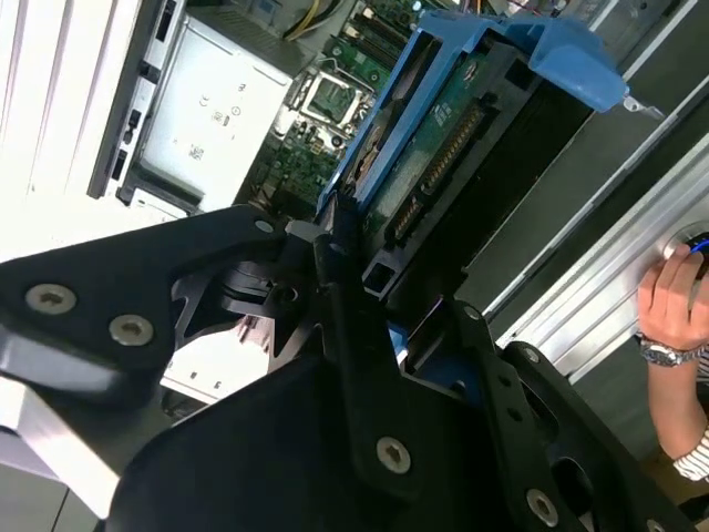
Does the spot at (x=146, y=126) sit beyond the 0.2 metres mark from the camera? yep
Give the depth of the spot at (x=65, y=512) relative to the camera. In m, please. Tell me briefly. Close to 1.160 metres.
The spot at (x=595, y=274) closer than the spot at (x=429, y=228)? nope
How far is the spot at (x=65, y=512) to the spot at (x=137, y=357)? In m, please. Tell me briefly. Roughly 1.469 metres.
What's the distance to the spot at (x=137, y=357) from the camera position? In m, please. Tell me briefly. Roughly 0.065 metres from the viewpoint.
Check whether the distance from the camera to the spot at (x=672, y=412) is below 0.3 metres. nope
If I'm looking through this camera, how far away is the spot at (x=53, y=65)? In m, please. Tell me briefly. I'd say 0.455 metres.
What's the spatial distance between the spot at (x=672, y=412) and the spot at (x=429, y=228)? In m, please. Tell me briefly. Straight line: 0.739 metres.
